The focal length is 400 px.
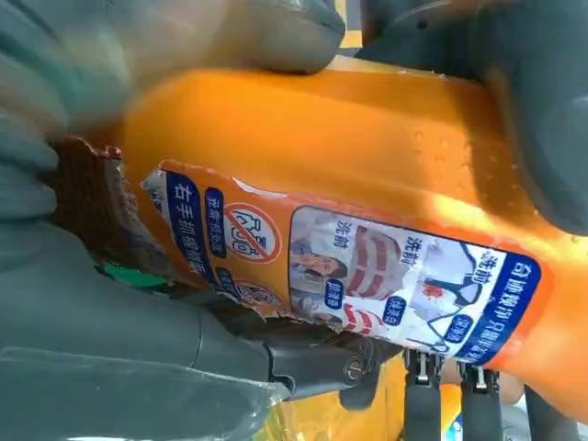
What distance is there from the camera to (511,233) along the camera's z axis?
0.08 metres

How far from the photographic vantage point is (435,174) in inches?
3.03

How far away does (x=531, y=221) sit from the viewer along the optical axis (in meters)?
0.07

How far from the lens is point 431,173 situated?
3.04 inches
